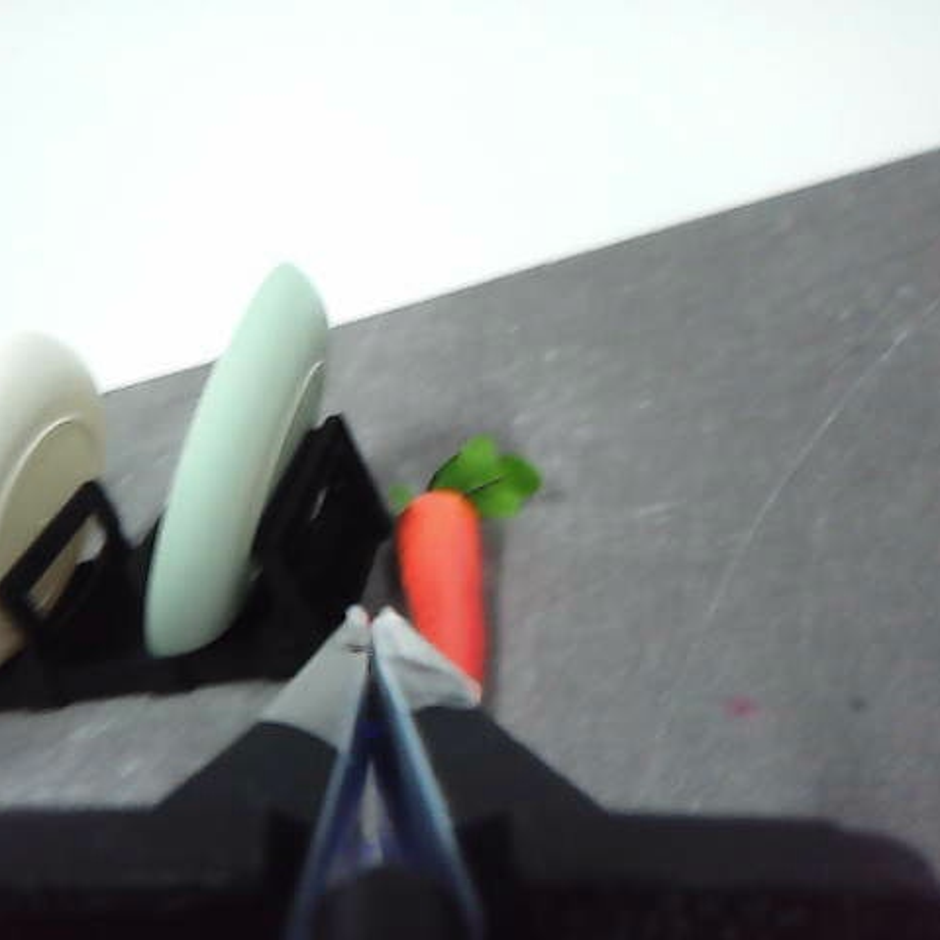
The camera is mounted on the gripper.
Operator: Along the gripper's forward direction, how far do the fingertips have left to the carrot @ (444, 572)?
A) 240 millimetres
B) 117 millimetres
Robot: A
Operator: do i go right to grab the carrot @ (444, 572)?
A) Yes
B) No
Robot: A
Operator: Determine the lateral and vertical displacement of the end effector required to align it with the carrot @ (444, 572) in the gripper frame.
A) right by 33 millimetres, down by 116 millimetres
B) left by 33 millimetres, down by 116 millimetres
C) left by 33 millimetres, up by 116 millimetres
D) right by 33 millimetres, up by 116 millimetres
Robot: A
